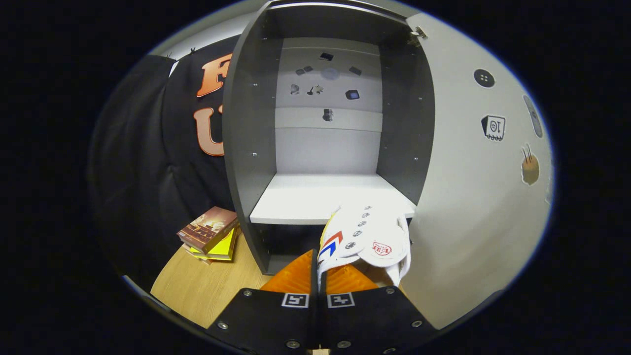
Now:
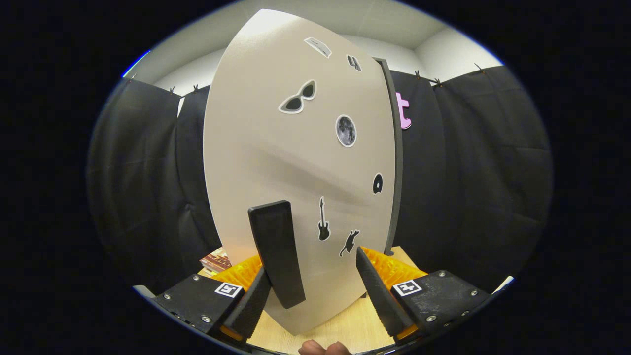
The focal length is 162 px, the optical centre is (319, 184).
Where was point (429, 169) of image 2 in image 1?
hidden
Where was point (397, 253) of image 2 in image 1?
hidden
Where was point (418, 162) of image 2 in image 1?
hidden
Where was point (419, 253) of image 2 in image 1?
hidden
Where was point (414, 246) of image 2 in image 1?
hidden
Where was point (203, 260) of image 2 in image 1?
[181, 233]
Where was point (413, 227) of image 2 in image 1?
hidden
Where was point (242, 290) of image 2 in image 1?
on the gripper
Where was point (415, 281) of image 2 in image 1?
on the gripper
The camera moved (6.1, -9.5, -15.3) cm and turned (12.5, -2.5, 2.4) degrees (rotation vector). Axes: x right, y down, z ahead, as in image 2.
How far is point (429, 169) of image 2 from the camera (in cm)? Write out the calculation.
In image 1: hidden, so can't triangulate
Estimated depth ≈ 84.7 cm
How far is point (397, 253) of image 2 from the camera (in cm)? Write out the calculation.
In image 1: hidden, so can't triangulate
Estimated depth ≈ 77.1 cm
